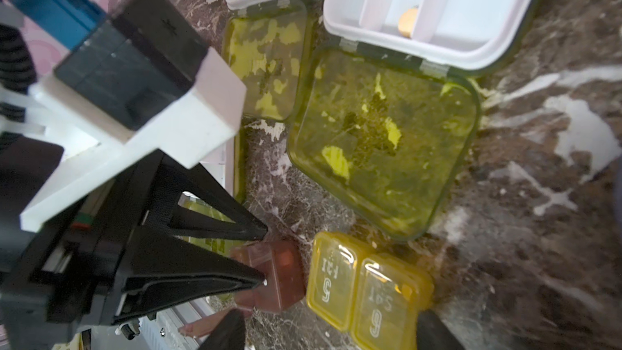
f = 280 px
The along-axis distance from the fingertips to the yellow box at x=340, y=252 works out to 1.5 in.
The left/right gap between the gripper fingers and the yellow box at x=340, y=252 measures 0.2 in right.
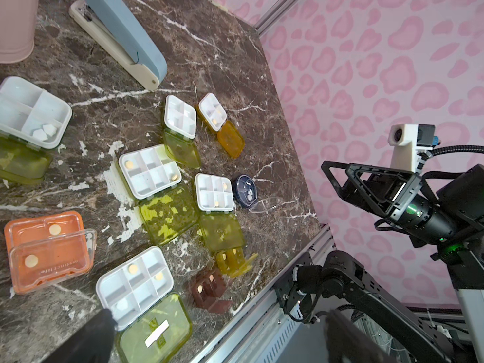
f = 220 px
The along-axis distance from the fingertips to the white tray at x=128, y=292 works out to 5.2 in.
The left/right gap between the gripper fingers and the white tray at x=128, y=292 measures 4.4 in left.
